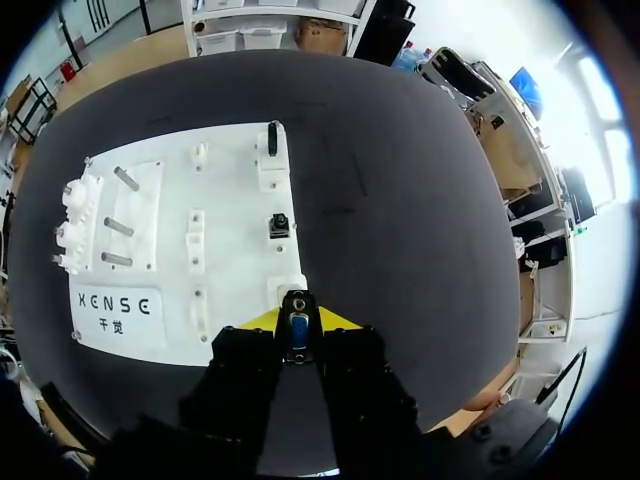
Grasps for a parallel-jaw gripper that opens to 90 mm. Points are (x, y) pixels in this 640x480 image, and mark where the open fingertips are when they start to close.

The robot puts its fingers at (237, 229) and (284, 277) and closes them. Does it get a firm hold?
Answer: No

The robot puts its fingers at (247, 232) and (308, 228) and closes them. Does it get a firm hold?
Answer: Yes

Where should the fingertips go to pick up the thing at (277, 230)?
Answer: [[256, 231], [300, 230]]

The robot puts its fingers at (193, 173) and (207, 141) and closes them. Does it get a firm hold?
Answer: Yes

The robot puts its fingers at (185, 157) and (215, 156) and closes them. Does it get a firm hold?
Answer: Yes

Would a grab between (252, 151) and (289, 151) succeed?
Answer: Yes

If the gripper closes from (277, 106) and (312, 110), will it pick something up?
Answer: No

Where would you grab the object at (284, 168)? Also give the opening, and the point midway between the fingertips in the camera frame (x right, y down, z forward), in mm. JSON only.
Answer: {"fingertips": [[250, 169], [291, 132]], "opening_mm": 59, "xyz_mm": [-34, -79, 187]}

